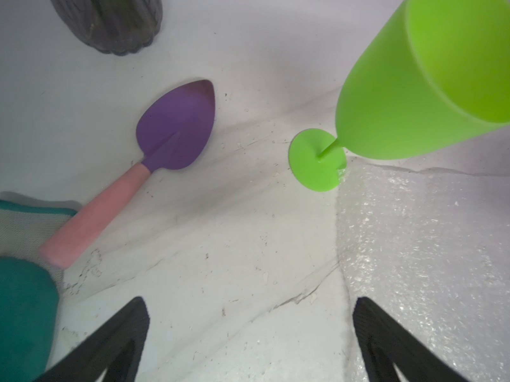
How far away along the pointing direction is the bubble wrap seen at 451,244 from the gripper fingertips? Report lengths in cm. 15.3 cm.
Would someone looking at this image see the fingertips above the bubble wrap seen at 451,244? No.
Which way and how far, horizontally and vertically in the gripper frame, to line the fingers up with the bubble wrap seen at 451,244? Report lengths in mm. 253 mm to the right, 97 mm down.
